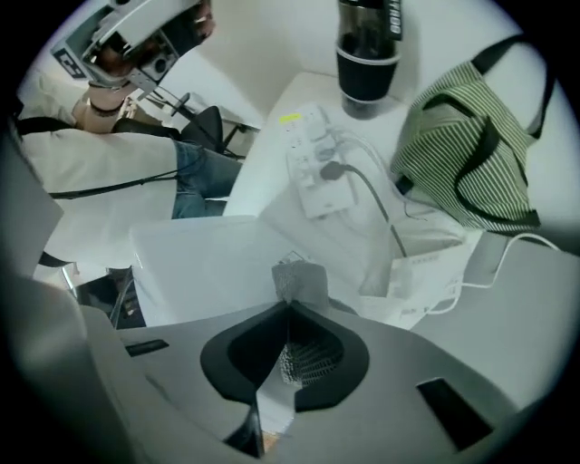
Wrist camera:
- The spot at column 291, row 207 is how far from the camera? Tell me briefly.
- About 0.288 metres.
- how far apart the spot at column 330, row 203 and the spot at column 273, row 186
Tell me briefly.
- Looks like 0.135 metres.
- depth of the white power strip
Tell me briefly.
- 0.234 metres or so.
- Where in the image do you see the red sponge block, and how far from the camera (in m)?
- I can't answer that: there isn't a red sponge block in the photo.
